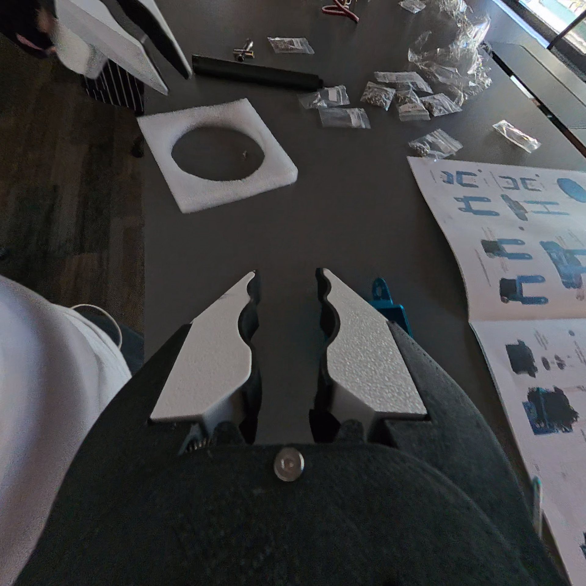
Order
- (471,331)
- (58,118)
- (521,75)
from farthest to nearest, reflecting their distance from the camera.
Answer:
1. (58,118)
2. (521,75)
3. (471,331)

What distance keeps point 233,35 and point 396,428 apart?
504 millimetres

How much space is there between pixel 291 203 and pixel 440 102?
30.3 cm

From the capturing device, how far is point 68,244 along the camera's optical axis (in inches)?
50.75

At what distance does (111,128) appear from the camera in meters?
1.66

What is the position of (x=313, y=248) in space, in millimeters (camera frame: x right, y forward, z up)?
(19, 220, 40)

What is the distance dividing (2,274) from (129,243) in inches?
22.20

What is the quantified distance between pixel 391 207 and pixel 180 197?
0.20 meters

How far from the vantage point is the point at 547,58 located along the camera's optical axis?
48.6 cm

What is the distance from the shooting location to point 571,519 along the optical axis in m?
0.16

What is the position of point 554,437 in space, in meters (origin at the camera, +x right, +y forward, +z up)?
(0.193, 0.181, -0.107)

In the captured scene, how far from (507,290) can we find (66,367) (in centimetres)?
37.1

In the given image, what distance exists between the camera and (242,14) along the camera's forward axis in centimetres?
37.6

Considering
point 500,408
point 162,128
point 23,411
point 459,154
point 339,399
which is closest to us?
point 339,399

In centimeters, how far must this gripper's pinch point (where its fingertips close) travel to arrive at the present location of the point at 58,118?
242.6

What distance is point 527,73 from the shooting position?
1.449 feet

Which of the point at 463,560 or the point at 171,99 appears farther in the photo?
the point at 171,99

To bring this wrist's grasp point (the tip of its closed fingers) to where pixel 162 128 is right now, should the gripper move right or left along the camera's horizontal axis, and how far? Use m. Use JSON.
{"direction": "left", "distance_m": 0.125}

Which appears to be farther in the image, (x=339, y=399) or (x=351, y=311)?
(x=351, y=311)

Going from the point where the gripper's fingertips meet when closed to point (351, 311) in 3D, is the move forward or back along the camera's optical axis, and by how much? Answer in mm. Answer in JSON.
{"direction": "back", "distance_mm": 54}

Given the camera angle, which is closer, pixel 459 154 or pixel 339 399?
pixel 339 399

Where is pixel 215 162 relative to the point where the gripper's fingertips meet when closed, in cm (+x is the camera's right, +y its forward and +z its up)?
(-7.6, 9.1, 11.7)

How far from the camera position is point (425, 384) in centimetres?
7.1

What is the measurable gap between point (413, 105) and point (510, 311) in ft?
0.95

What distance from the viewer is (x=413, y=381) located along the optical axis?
0.234 ft

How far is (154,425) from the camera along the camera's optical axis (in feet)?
0.20

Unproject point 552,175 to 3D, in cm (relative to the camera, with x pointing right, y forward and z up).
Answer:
(33.9, 32.0, 15.4)
